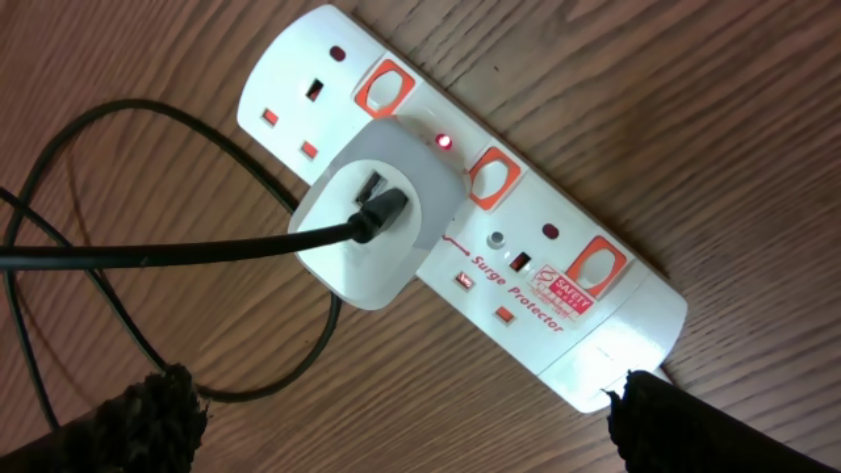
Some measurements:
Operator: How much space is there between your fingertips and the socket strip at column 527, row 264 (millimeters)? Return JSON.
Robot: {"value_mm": 91}
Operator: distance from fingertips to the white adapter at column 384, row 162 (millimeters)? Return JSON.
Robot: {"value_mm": 75}
